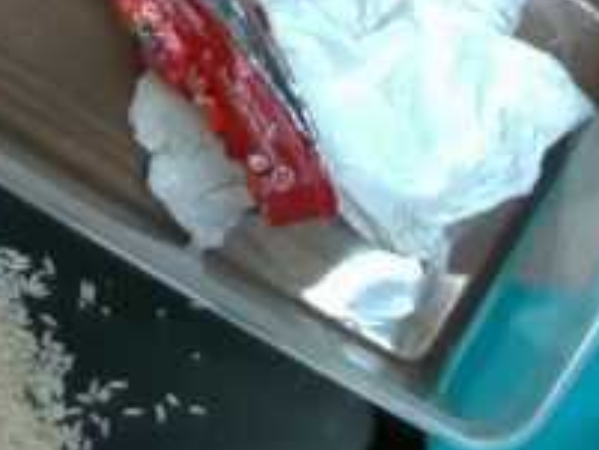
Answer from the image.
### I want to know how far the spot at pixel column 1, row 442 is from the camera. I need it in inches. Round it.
Somewhere near 14 in.

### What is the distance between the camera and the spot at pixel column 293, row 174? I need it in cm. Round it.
It's roughly 32 cm from the lens.

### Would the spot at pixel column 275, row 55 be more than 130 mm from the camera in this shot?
yes

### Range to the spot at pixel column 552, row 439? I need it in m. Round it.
Close to 0.38 m.

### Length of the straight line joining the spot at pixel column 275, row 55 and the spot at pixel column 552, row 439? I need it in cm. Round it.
About 18 cm.

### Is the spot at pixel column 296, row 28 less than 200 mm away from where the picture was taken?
no

